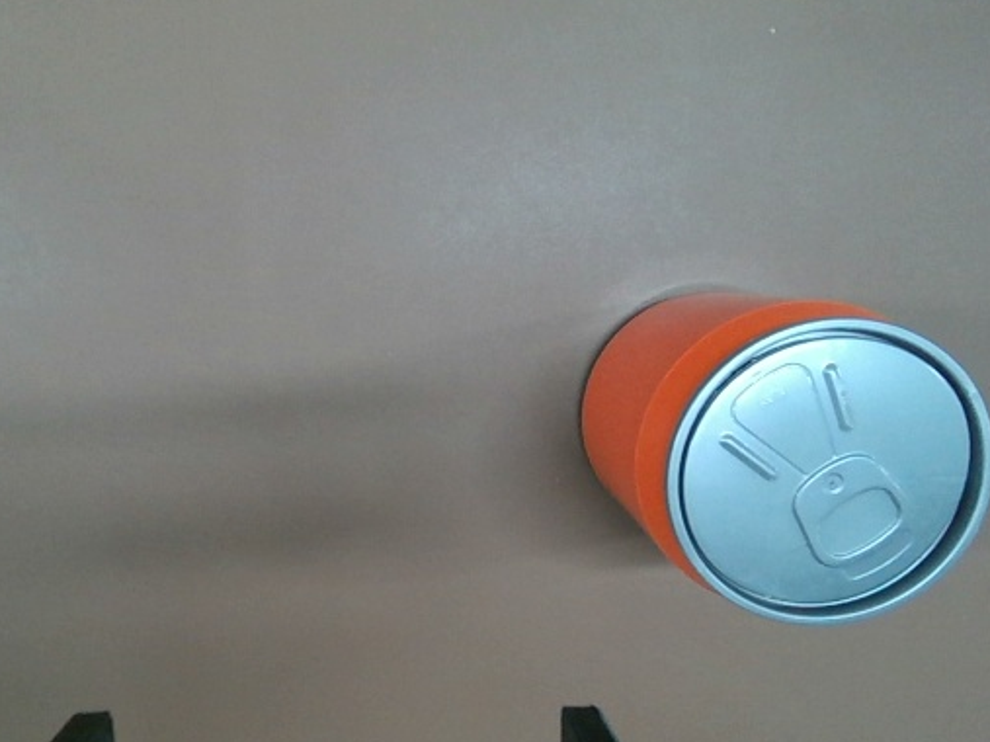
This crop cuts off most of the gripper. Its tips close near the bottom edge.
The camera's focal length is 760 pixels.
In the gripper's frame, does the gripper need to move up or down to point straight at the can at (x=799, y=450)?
up
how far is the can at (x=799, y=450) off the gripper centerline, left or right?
22.4 centimetres right
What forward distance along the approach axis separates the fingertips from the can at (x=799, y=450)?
22.6 centimetres
